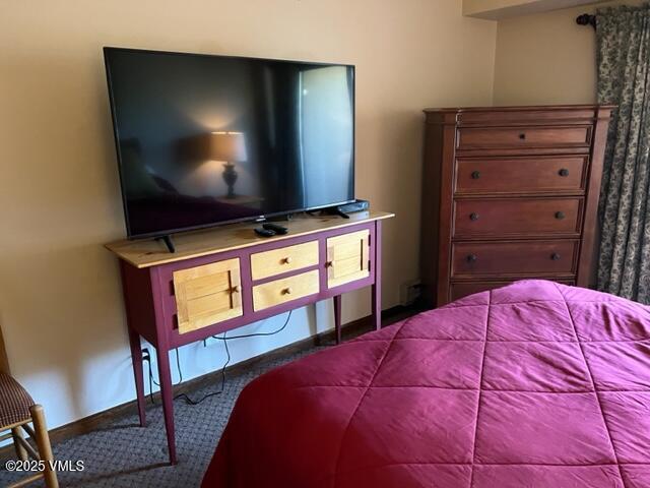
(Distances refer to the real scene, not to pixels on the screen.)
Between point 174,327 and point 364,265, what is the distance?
1067 millimetres

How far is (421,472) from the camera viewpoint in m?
1.07

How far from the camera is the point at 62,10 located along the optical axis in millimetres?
1918

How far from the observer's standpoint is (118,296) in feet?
7.45

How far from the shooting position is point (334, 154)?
2.59m

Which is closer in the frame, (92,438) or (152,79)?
(152,79)

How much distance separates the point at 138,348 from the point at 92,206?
67 cm

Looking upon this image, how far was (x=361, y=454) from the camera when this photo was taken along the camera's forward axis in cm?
114

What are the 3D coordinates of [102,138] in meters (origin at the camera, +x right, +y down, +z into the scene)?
(-0.94, -0.45, 2.10)

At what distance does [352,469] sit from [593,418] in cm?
61

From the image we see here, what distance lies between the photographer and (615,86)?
9.99ft

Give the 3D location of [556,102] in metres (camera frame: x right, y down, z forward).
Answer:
(1.58, -0.97, 3.38)

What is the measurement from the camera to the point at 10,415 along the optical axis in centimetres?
169

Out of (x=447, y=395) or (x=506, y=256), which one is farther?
(x=506, y=256)

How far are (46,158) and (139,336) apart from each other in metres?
0.87

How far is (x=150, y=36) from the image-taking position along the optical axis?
214cm

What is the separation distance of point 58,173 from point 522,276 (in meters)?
2.66

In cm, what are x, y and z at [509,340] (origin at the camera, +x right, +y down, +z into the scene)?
(60, 31, 161)

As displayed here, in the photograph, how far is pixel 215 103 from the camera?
2.10 m

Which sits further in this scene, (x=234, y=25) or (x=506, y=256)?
(x=506, y=256)

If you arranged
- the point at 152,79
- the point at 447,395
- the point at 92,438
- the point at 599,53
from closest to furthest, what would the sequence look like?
the point at 447,395, the point at 152,79, the point at 92,438, the point at 599,53

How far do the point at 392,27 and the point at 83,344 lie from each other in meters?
2.46

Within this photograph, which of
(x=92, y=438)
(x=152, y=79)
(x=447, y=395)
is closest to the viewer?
(x=447, y=395)
